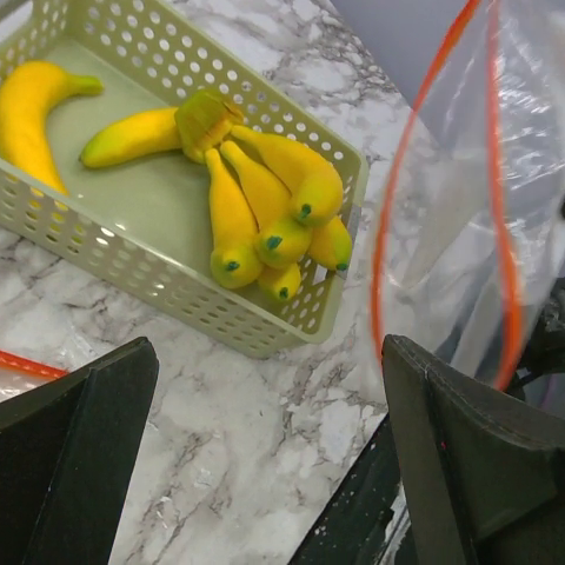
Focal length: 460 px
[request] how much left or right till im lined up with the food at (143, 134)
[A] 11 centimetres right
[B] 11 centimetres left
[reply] [B] 11 centimetres left
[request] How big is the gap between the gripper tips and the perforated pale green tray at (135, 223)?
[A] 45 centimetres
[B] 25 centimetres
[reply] [B] 25 centimetres
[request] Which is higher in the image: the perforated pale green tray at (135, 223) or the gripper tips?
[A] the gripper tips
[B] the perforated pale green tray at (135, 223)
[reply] [B] the perforated pale green tray at (135, 223)
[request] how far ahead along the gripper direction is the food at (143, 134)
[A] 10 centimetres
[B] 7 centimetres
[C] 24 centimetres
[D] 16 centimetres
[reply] [C] 24 centimetres
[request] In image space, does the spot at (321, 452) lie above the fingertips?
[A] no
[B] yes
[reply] [A] no
